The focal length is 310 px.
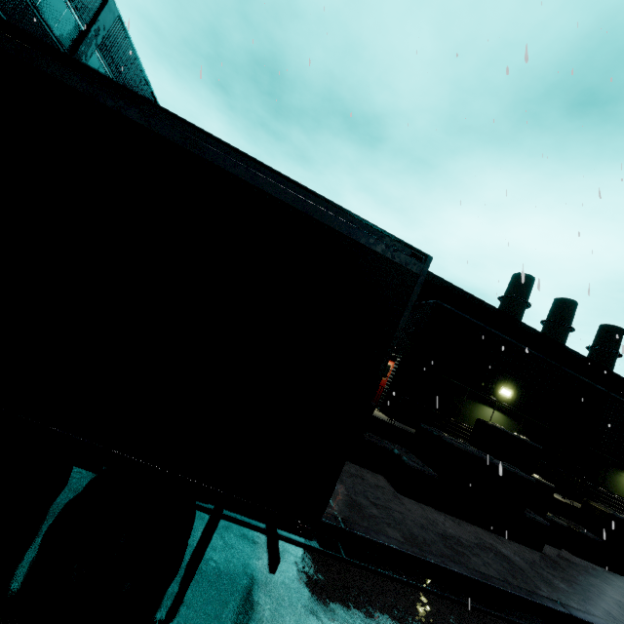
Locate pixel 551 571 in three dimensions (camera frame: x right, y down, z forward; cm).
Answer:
(604, 656, 788)

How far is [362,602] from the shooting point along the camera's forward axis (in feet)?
13.6

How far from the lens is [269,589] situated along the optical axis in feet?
12.0

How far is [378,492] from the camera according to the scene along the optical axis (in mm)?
7742

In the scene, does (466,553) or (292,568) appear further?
(466,553)

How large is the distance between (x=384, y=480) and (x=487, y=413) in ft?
22.6

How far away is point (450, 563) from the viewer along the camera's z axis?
5.75m

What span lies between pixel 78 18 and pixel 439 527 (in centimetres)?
2592

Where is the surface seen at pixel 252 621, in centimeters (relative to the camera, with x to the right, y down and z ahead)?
(-61, 314, 316)

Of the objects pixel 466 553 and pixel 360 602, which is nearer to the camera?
pixel 360 602

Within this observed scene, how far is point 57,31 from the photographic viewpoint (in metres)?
15.0

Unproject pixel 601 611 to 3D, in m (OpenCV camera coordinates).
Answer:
(6.32, 6.55, 6.82)

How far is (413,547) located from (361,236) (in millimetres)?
5863

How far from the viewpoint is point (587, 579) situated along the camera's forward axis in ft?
28.2

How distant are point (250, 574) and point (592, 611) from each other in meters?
7.93

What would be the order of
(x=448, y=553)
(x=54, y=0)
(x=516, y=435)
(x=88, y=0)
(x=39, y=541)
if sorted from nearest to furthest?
(x=39, y=541) < (x=448, y=553) < (x=516, y=435) < (x=54, y=0) < (x=88, y=0)

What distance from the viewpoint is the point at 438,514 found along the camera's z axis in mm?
8219

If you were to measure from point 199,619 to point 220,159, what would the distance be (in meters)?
4.25

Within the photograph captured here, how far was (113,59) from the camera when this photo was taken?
18797 millimetres

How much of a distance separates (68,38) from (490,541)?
2704 cm

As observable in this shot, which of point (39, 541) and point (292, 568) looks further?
point (292, 568)

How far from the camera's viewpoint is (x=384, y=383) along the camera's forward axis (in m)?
14.3

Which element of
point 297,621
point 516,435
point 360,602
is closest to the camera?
point 297,621
